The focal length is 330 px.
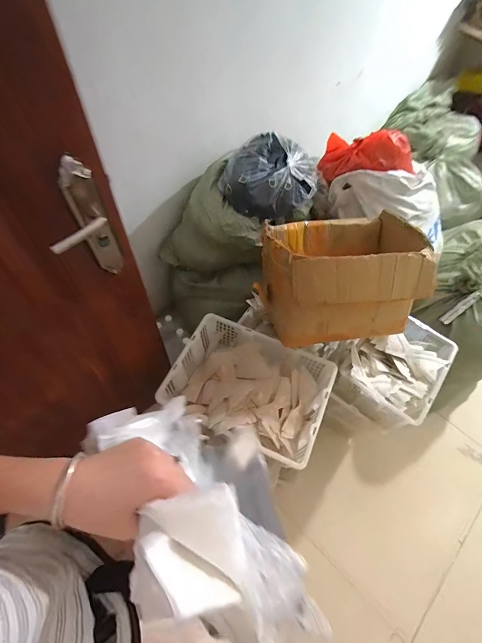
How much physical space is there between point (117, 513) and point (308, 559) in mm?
1168

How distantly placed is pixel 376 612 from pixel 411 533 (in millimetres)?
299

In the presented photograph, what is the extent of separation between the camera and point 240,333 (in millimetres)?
1138

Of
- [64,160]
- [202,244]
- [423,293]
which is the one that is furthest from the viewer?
[202,244]

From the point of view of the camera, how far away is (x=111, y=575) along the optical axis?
15.70 inches

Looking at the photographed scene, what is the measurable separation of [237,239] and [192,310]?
446 mm

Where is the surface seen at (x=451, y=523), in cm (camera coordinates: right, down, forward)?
(78.6, 75.3, 125.0)

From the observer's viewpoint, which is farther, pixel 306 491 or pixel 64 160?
pixel 306 491

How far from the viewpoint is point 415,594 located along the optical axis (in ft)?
3.654

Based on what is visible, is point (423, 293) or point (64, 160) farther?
point (423, 293)

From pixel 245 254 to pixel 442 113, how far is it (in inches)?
71.62

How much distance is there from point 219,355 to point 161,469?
2.820 ft

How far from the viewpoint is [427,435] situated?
150.3cm

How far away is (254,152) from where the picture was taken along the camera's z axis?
3.787ft

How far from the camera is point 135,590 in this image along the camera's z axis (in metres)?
0.295

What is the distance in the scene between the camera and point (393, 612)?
1085 millimetres

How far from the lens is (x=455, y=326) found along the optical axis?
1323mm

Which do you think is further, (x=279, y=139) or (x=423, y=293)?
(x=279, y=139)

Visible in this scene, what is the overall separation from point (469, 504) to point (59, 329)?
1.558 m

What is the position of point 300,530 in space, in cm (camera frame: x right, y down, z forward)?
(21.6, 76.2, 122.1)

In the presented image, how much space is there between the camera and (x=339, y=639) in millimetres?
1081

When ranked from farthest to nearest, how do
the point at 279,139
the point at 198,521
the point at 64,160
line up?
the point at 279,139, the point at 64,160, the point at 198,521

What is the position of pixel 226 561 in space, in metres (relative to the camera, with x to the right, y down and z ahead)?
(-0.011, 0.190, 0.265)
